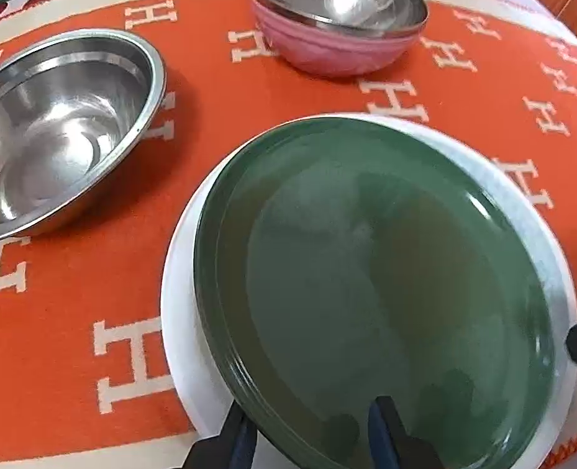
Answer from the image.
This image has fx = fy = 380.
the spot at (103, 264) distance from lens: 17.7 cm
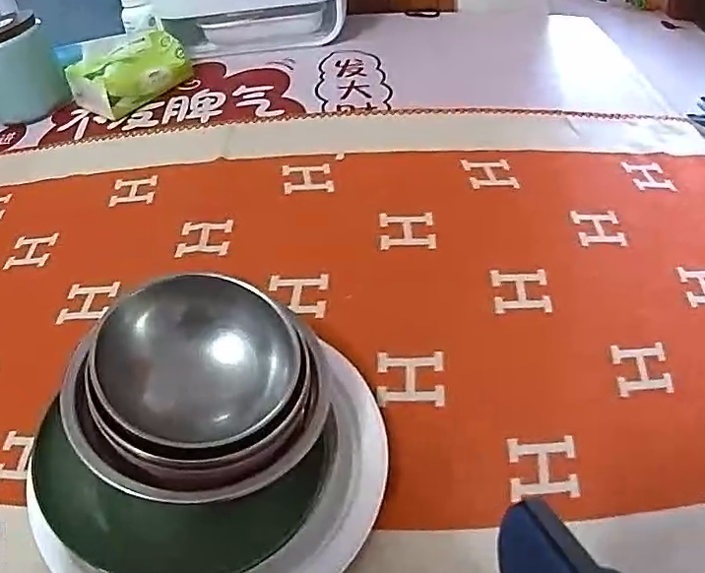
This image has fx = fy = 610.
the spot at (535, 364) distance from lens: 40.7 cm
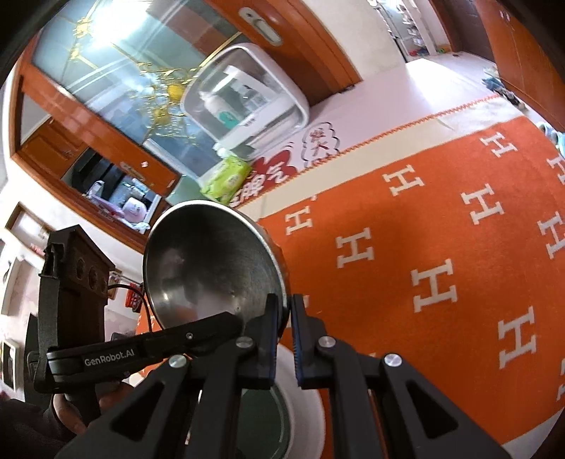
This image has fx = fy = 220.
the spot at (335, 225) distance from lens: 28.7 cm
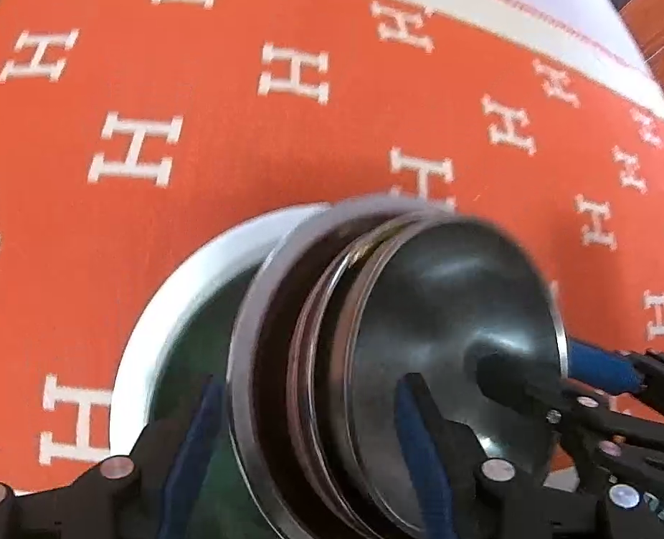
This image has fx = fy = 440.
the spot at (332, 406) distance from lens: 11.2 cm
